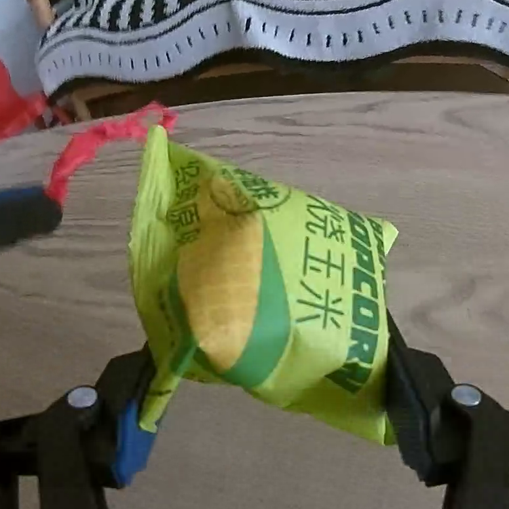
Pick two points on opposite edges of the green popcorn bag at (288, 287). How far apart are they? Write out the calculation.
True span: about 6.1 cm
Endpoints: (130, 279), (385, 292)
Span in pixels = sqrt((385 - 130)^2 + (292 - 279)^2) = 255 px
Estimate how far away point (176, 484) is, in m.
0.14
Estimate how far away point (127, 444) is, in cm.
6.5
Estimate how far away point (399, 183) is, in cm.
24.4
